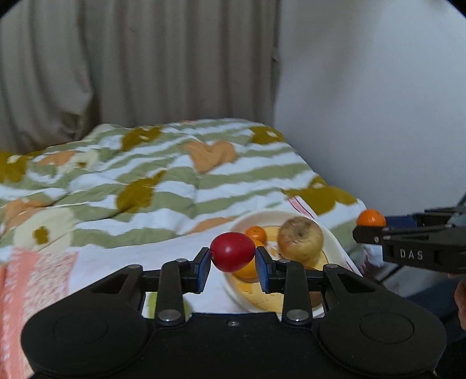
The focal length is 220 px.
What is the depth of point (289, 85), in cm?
109.3
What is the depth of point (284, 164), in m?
0.872
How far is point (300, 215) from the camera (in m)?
0.376
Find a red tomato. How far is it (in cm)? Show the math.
Pixel: (232, 249)
Endpoints: (226, 232), (239, 269)
Apparent size = sqrt((239 - 226)^2 + (269 - 232)^2) = 39 px
Physical size: about 2.7 cm
Depth = focal length * physical size / apparent size = 220 * 2.7 / 39 = 15.2 cm
